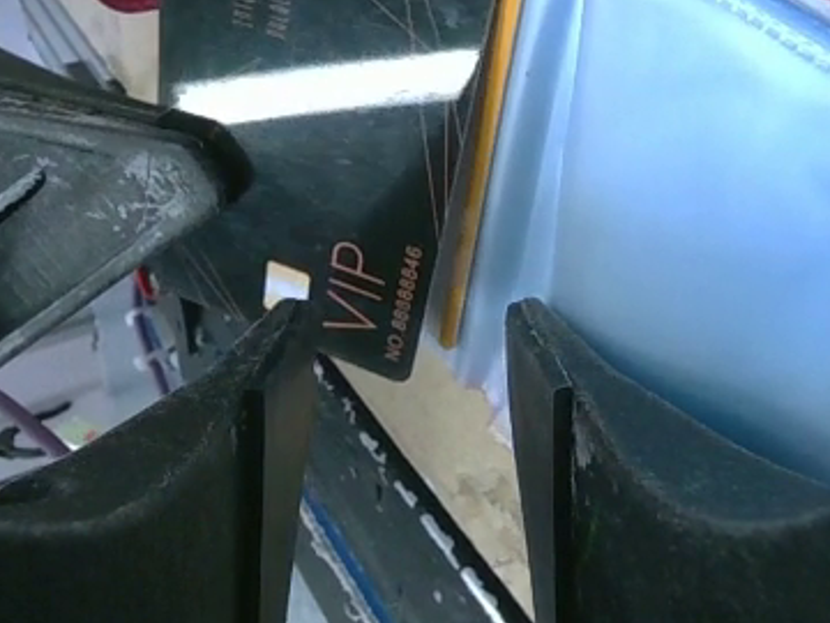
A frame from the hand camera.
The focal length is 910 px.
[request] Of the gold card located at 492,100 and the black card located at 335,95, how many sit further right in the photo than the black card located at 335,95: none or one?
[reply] one
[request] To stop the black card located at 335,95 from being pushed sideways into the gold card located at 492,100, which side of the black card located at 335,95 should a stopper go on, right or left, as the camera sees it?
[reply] right
